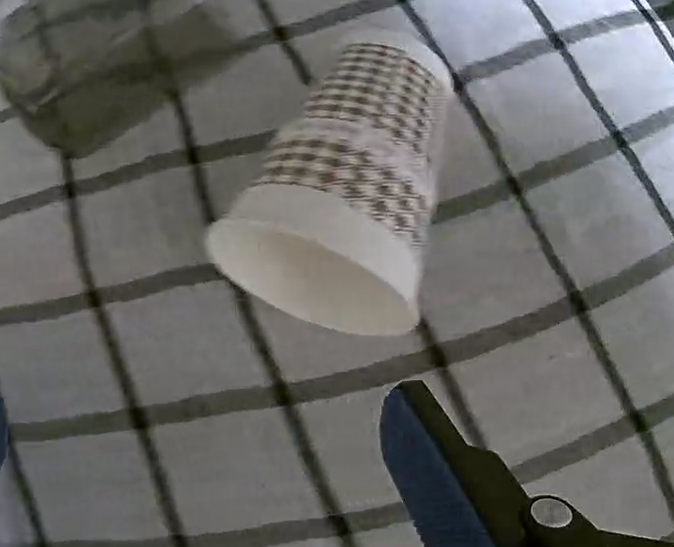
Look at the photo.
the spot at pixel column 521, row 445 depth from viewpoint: 0.21 metres.
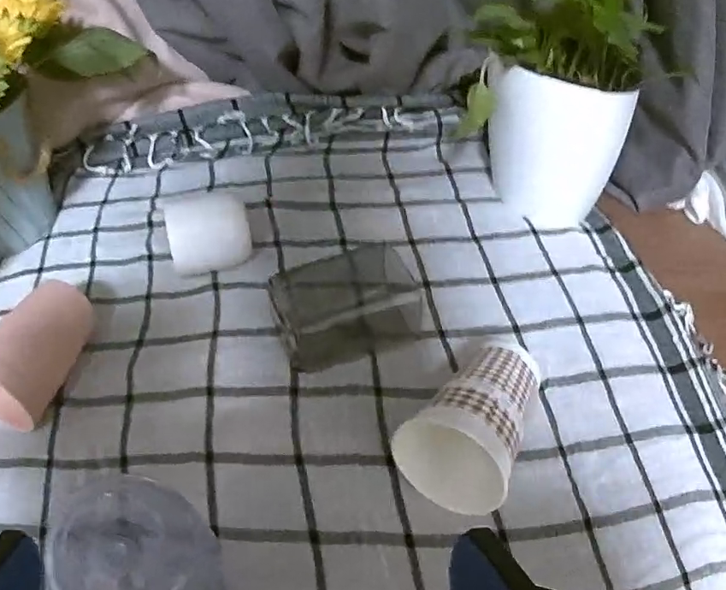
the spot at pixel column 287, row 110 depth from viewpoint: 0.56 metres.
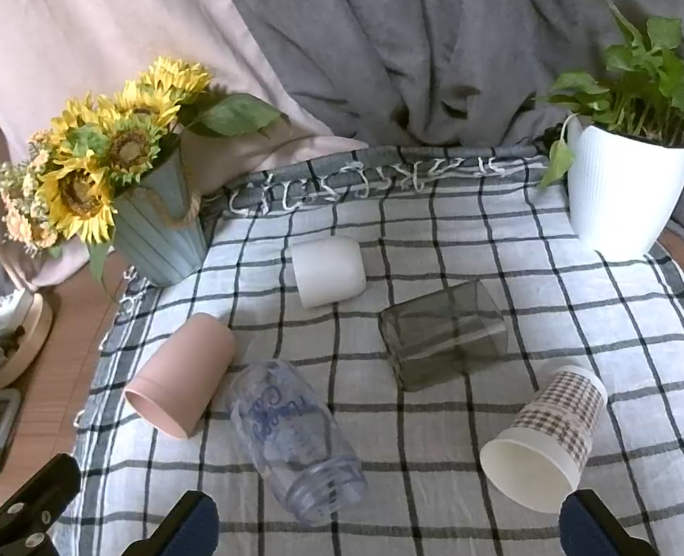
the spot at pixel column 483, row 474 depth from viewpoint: 0.27 metres.
